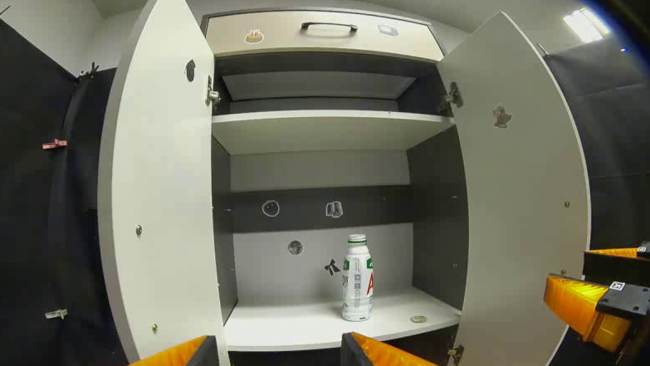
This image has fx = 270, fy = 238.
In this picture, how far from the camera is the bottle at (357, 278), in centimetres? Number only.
49.6
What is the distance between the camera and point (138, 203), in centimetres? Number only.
17.5
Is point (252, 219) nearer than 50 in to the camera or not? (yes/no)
yes
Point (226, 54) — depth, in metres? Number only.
0.442
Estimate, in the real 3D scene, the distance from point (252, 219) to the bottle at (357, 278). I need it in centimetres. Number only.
32.8
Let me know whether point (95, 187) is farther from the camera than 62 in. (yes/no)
no
